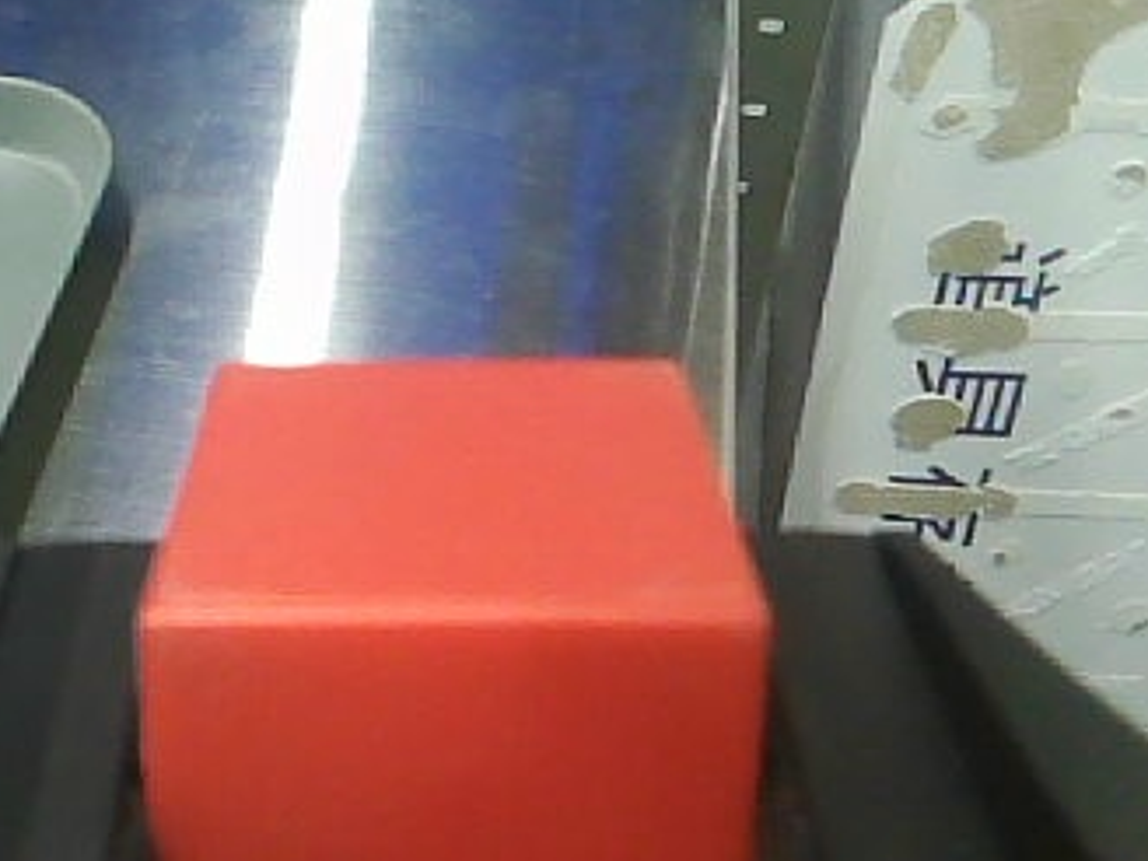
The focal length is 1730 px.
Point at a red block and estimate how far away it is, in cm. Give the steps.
Position in the image: (456, 628)
Endpoints: (145, 722), (761, 722)
Span in the image = 761 - 145 = 616 px
Physical span ≈ 3.2 cm
Depth = focal length × physical span / span in the image = 1730 × 3.2 / 616 = 9.0 cm
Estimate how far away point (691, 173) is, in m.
0.424
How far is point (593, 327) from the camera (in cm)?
38.4
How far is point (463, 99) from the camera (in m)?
0.446
